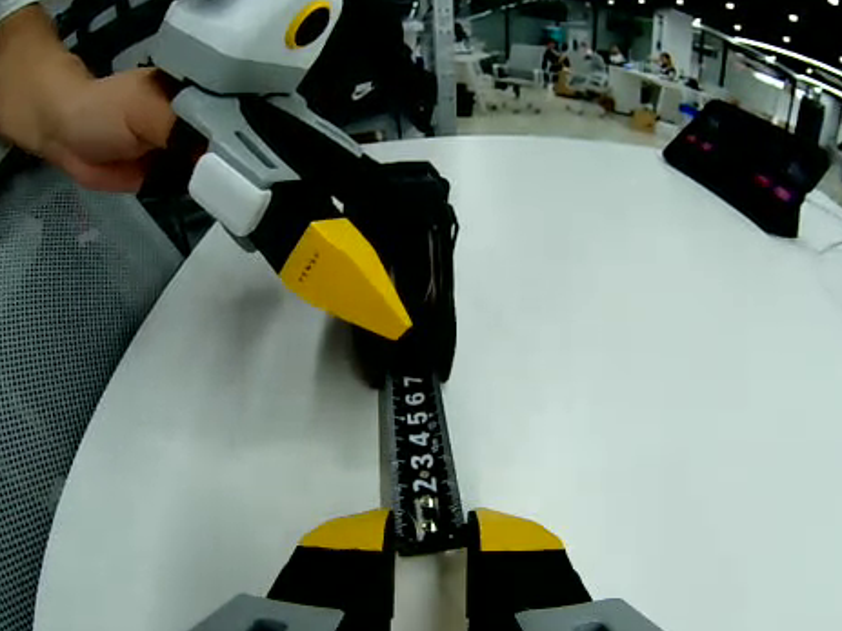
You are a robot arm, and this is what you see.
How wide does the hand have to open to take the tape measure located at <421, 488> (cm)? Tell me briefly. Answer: Measured across, the tape measure located at <421, 488> comes to 2.2 cm.
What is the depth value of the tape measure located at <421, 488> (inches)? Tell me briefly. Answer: From the viewpoint of this photo, the tape measure located at <421, 488> is 4.5 in away.
